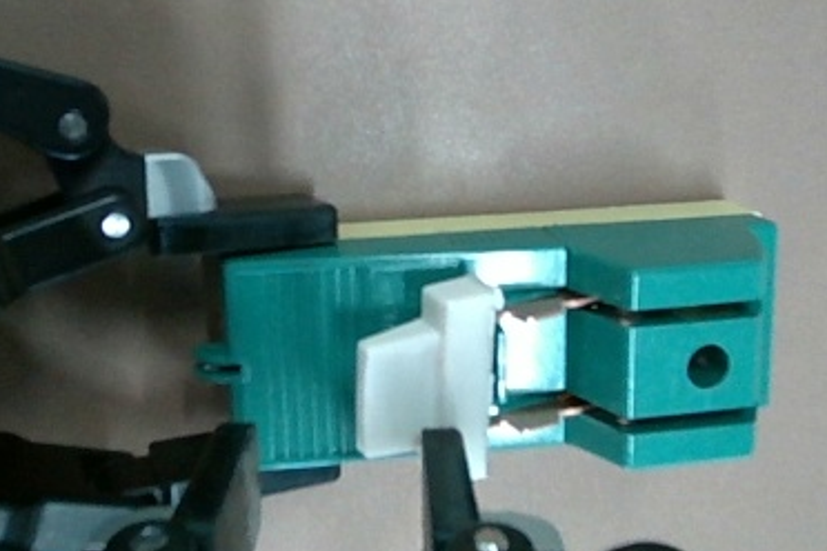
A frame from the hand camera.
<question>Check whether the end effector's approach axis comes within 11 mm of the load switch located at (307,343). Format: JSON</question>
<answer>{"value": false}</answer>
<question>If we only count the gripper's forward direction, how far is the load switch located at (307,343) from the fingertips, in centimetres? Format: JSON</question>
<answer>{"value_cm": 0.8}</answer>
